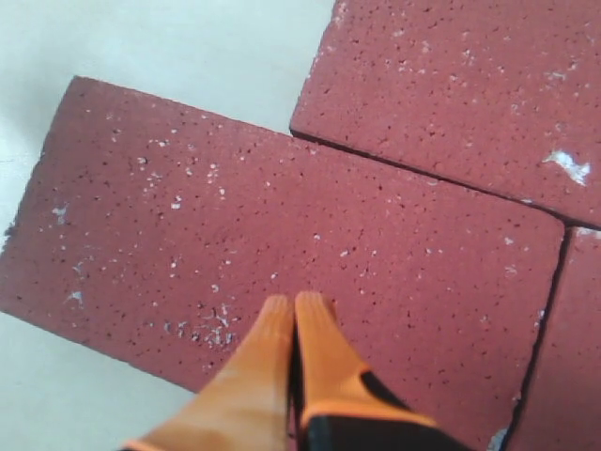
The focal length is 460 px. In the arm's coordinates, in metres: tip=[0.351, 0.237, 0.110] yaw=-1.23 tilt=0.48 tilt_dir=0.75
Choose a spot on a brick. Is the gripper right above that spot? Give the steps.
Brick: at (167, 213)
Where the gripper would land: (331, 297)
Offset right in the image: about -0.076 m
Offset up in the image: about 0.035 m
Image right, in the arm's axes = (cos(yaw), sin(yaw)) = (cos(-1.23), sin(-1.23)) = (0.334, -0.942)
Image up, in the arm's axes = (-sin(yaw), cos(yaw)) = (0.942, 0.334)
Move = offset right * image right + offset up * image up = -0.076 * (0.334, -0.942) + 0.035 * (0.942, 0.334) = (0.008, 0.083) m
New position = tip + move = (0.351, 0.237) + (0.008, 0.083) = (0.359, 0.320) m
Length of the move = sqrt(0.008^2 + 0.083^2) = 0.083 m
Lined up (within 0.02 m)? 0.083 >= 0.02, so no
